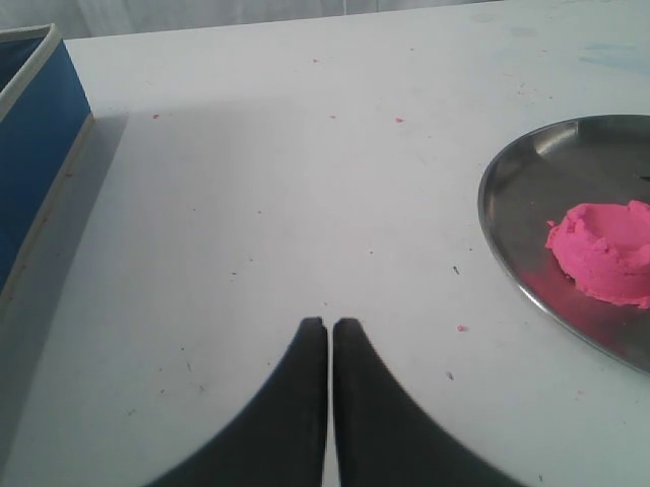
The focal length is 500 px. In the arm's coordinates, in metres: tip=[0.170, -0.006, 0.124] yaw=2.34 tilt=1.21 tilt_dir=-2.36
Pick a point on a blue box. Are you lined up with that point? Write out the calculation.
Blue box: at (46, 116)
Where the gripper would land if it went straight down: below the picture
Error right in the picture ≈ -0.228 m
Error up in the picture ≈ 0.295 m
Picture right, in the arm's axes = (cos(yaw), sin(yaw)) = (cos(2.34), sin(2.34)) = (-0.696, 0.718)
Picture up, in the arm's axes = (-sin(yaw), cos(yaw)) = (-0.718, -0.696)
Move = error right × picture right + error up × picture up = -0.228 × (-0.696, 0.718) + 0.295 × (-0.718, -0.696) = (-0.053, -0.369) m
Target = tip + move = (0.170, -0.006) + (-0.053, -0.369) = (0.117, -0.375) m
Distance to move = √((-0.053)² + (-0.369)²) = 0.373 m
Lined up (within 0.02 m)? 0.373 ≥ 0.02, so no
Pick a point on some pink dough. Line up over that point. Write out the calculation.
Pink dough: at (599, 244)
Where the gripper would land if it went straight down: below the picture
Error right in the picture ≈ 0.152 m
Error up in the picture ≈ 0.137 m
Picture right, in the arm's axes = (cos(yaw), sin(yaw)) = (cos(2.34), sin(2.34)) = (-0.696, 0.718)
Picture up, in the arm's axes = (-sin(yaw), cos(yaw)) = (-0.718, -0.696)
Move = error right × picture right + error up × picture up = 0.152 × (-0.696, 0.718) + 0.137 × (-0.718, -0.696) = (-0.204, 0.014) m
Target = tip + move = (0.170, -0.006) + (-0.204, 0.014) = (-0.034, 0.008) m
Distance to move = √((-0.204)² + 0.014²) = 0.204 m
Lined up already (within 0.02 m)? 0.204 ≥ 0.02, so no
